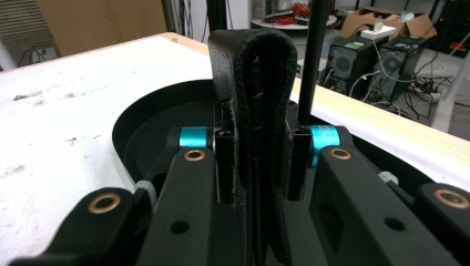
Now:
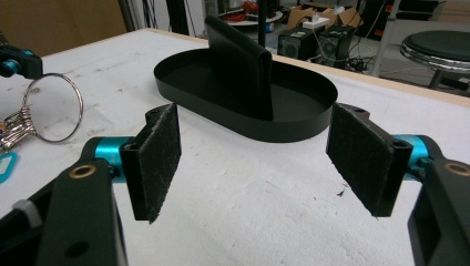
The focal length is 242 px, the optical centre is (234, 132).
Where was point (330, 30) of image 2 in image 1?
[396, 42]
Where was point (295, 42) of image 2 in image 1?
[349, 54]
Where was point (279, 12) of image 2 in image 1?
[333, 17]
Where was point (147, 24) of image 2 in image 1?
[182, 24]
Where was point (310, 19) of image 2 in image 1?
[372, 27]
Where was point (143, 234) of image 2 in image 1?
out of view
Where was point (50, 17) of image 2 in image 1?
[92, 12]
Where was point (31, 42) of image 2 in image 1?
[73, 37]
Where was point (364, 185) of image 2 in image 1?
on the gripper
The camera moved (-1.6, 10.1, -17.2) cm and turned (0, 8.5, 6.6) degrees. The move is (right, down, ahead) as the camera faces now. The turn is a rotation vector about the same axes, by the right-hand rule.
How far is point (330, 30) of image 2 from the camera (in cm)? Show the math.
Match in image 1: (396, 42)
Lens distortion: small
Without the rotation = (396, 42) rotated by (0, -8.5, -6.6) degrees = (338, 34)
Disparity in x = 338 - 330 = 8 px, too small to triangulate
Depth ≈ 168.9 cm
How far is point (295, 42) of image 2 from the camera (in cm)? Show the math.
Match in image 1: (349, 54)
Lens distortion: small
Without the rotation = (349, 54) rotated by (0, -8.5, -6.6) degrees = (299, 48)
Disparity in y = 48 - 42 = 6 px, too small to triangulate
Depth ≈ 154.7 cm
